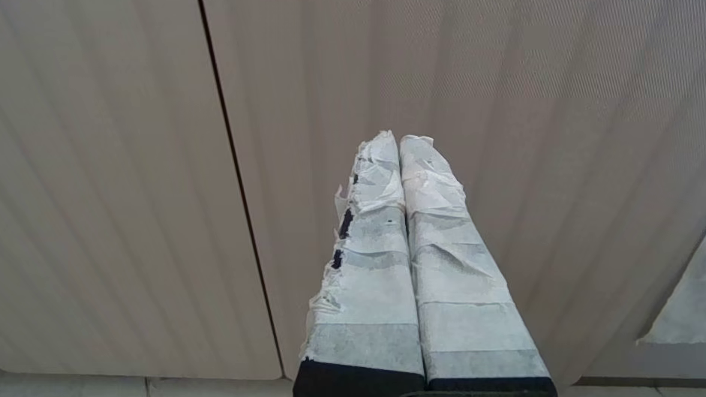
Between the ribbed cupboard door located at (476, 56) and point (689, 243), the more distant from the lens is point (689, 243).
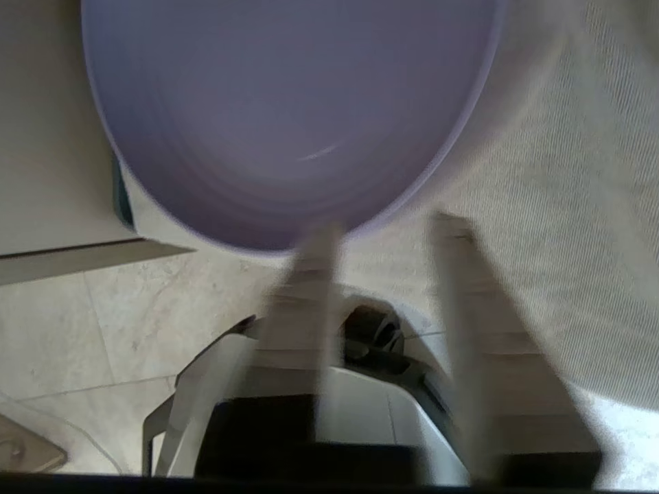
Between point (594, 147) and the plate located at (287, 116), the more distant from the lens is the plate located at (287, 116).
